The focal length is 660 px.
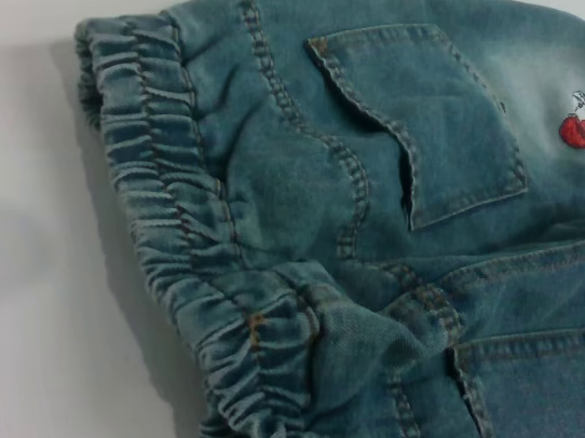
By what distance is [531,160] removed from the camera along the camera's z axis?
1.375 feet

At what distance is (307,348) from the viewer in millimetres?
236

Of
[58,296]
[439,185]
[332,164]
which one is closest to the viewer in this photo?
[58,296]

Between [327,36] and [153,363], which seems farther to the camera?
[327,36]

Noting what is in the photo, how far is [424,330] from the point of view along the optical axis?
0.253 metres

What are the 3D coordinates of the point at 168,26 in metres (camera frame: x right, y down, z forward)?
(-0.050, -0.078, 0.268)

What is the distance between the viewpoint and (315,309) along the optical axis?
0.241m

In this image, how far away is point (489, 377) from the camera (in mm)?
291

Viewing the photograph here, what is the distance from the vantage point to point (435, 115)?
366mm

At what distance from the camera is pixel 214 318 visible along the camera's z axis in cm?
23.2

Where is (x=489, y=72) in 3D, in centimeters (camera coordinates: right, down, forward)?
(12.9, -9.6, 44.0)

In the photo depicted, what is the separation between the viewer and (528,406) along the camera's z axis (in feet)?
0.976

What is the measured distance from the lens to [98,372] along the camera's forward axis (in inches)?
8.94

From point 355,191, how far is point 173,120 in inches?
3.32

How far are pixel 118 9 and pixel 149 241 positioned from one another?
12.0cm

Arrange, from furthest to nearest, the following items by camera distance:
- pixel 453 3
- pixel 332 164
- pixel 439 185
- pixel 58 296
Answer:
pixel 453 3, pixel 439 185, pixel 332 164, pixel 58 296

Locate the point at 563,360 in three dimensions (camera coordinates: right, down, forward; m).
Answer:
(0.127, 0.067, 0.317)

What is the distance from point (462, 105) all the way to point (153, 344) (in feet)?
0.781

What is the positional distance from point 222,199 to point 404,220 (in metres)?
0.100

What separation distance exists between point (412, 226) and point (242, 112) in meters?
0.101

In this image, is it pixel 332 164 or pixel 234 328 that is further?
pixel 332 164

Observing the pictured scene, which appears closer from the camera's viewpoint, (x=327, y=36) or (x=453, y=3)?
(x=327, y=36)

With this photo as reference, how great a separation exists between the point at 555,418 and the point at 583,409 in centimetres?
1.9
